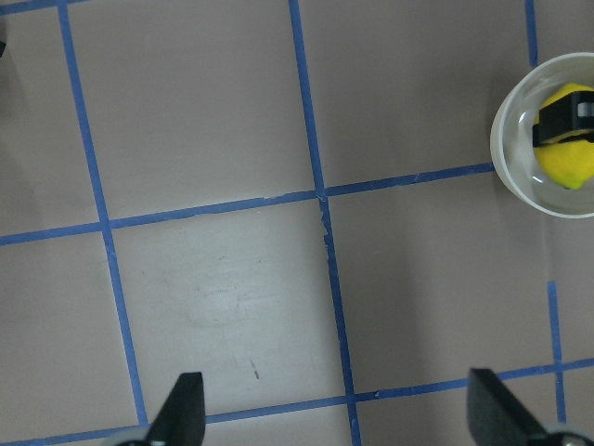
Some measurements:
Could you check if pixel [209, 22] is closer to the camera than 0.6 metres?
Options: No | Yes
Yes
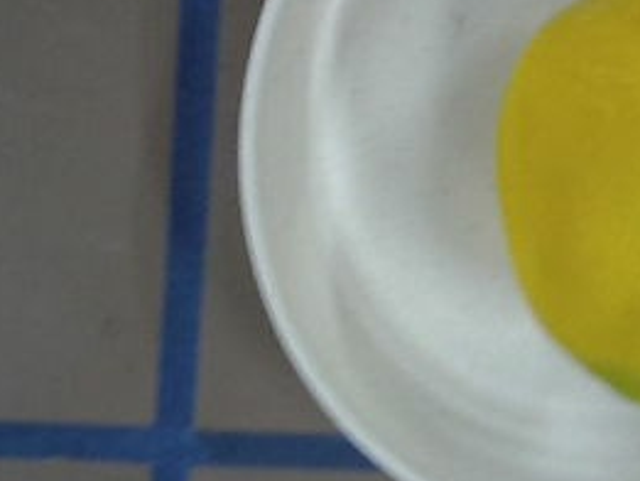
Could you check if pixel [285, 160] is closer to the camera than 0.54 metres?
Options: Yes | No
Yes
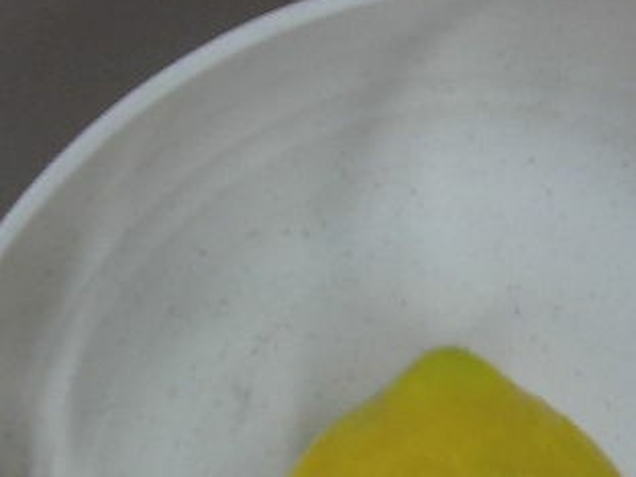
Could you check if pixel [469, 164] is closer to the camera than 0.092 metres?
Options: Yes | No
No
